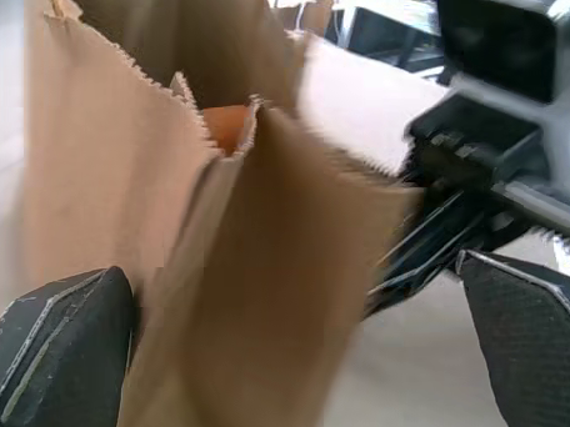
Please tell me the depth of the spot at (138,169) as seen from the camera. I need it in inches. Approximately 3.7 inches
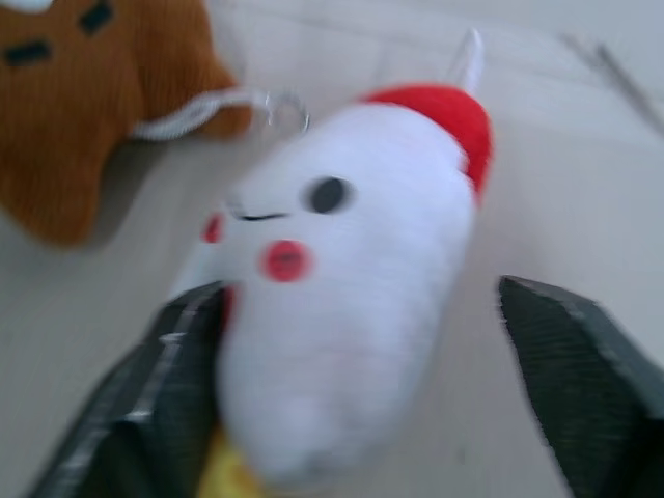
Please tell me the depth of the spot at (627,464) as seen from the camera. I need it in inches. Approximately 2.4 inches
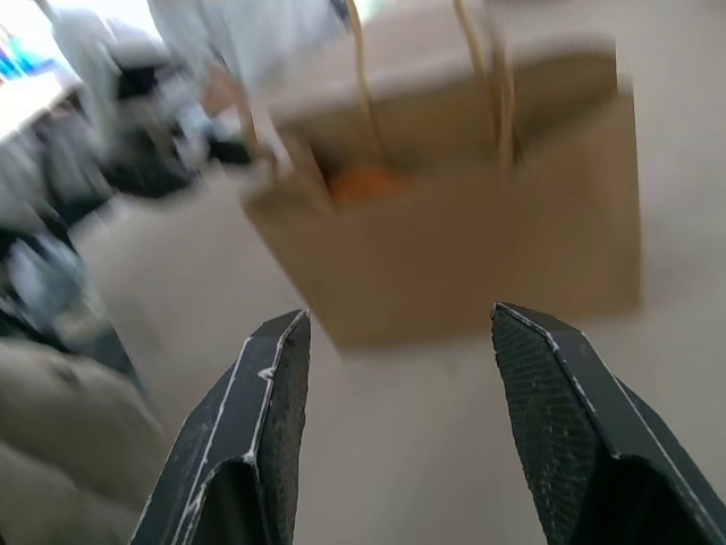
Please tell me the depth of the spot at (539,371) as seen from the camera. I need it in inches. Approximately 3.0 inches
